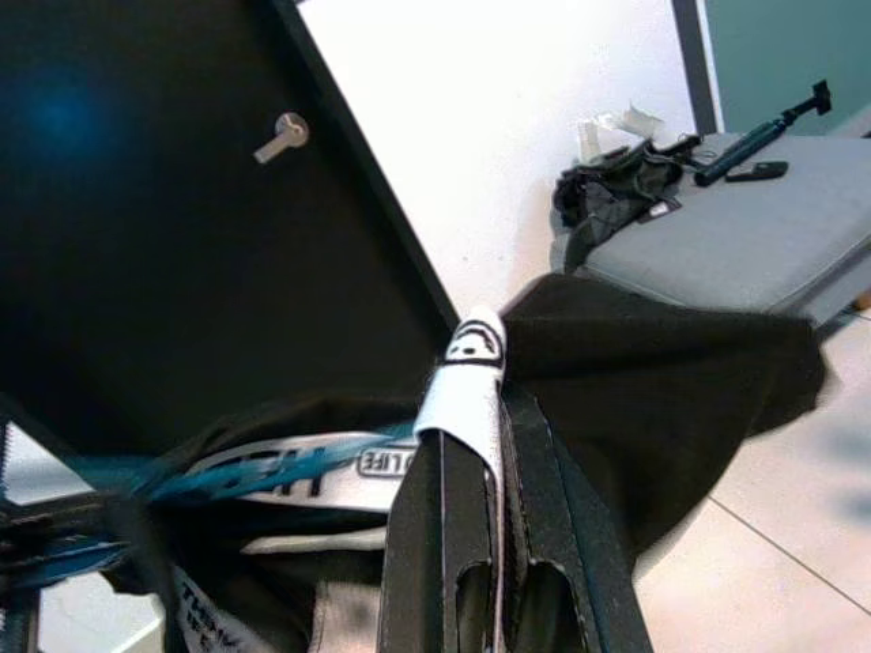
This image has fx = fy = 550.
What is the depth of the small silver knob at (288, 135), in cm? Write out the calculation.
Real span ~ 9.6 cm
Edges: (273, 158), (301, 118)
Span in pixels = sqrt((301 - 273)**2 + (158 - 118)**2) = 49 px
Distance = focal length * real span / span in pixels = 550 * 9.6 / 49 = 107.8 cm
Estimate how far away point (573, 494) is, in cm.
7.6
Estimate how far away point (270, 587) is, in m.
0.148
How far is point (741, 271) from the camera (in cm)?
88.6
